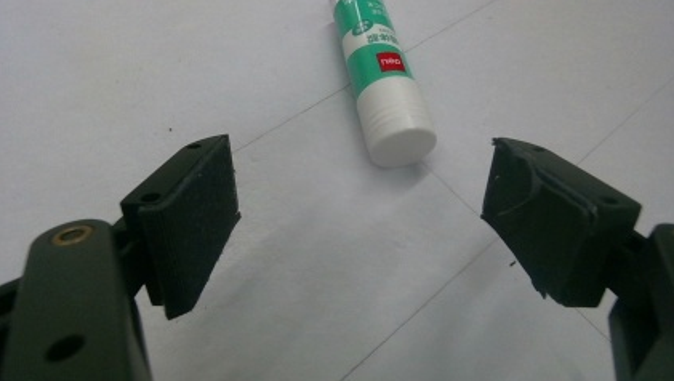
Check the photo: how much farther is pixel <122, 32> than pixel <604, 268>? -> around 4.2 in
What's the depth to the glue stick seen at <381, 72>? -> around 5.2 in
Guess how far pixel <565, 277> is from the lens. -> around 2.9 in
